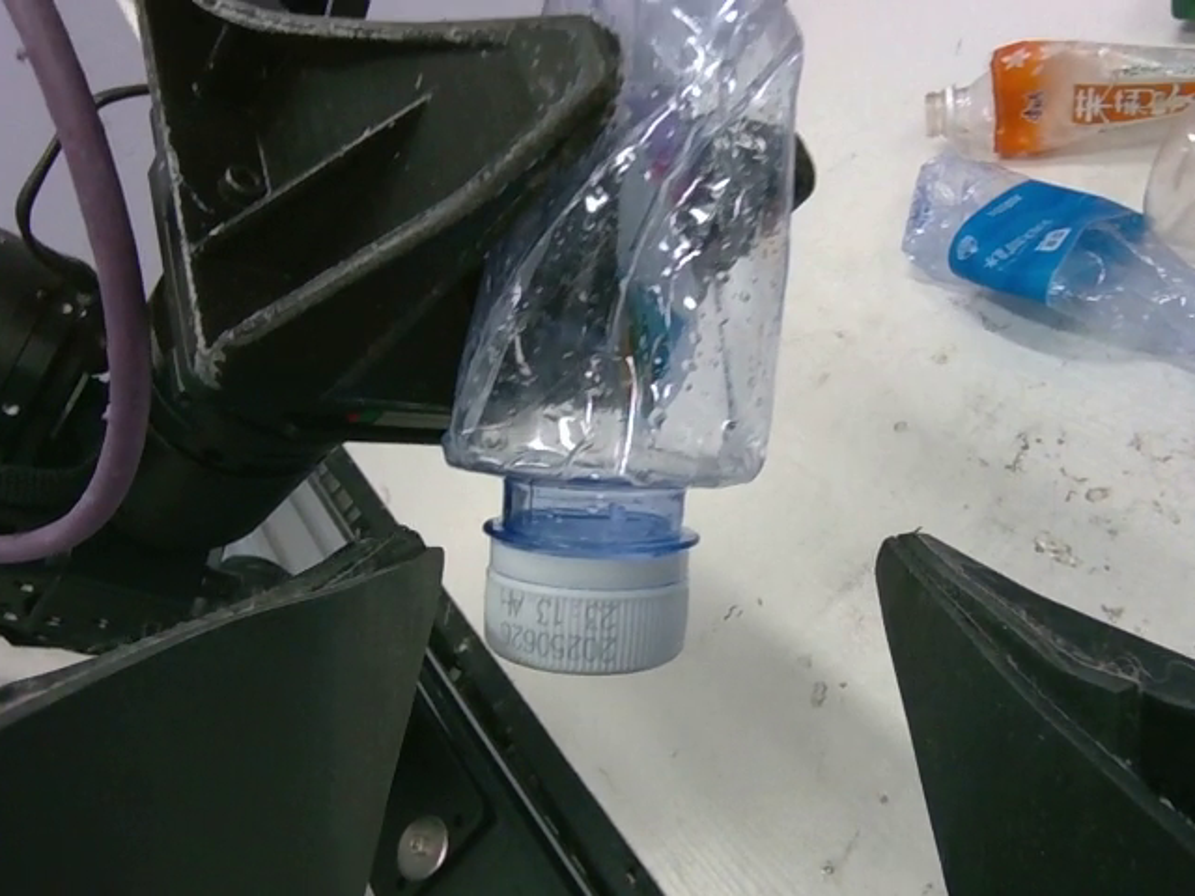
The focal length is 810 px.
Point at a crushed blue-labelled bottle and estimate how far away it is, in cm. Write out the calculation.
Location: (620, 353)
Edge pixels: (478, 304), (775, 354)
Size in pixels = sqrt((775 - 478)**2 + (354 - 304)**2) = 301 px
Actual size ~ 4.2 cm
Depth = focal length * actual size / size in pixels = 810 * 4.2 / 301 = 11.3 cm
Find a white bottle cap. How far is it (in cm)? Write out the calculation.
Location: (587, 615)
Edge pixels: (485, 603), (686, 615)
Size in pixels = sqrt((686 - 485)**2 + (615 - 603)**2) = 201 px
Actual size ~ 3.0 cm
Depth = focal length * actual size / size in pixels = 810 * 3.0 / 201 = 12.1 cm
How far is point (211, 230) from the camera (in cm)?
13.3
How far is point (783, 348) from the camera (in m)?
0.488
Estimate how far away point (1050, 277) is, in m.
0.378
